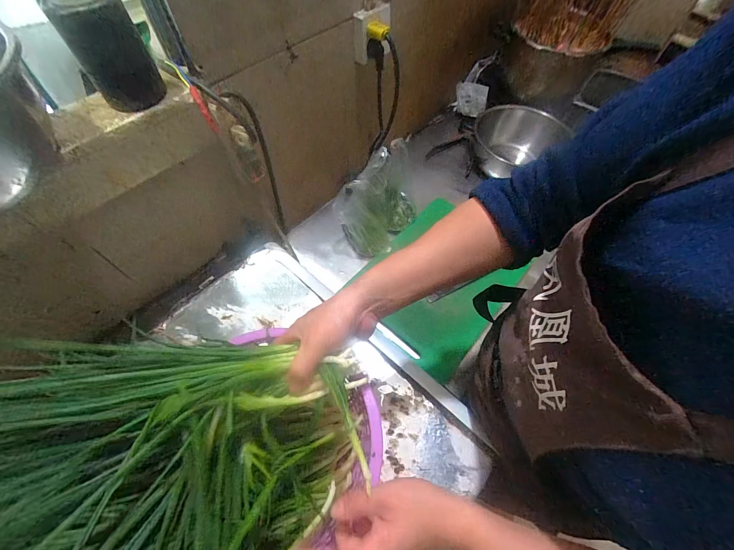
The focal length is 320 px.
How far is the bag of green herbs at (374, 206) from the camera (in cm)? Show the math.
Opposite edges: (407, 153), (342, 228)
Actual size ≈ 25.1 cm
Size in the image = √((407 - 342)² + (228 - 153)²) = 99 px
Distance = focal length · actual size / size in the image = 320 · 25.1 / 99 = 81.1 cm
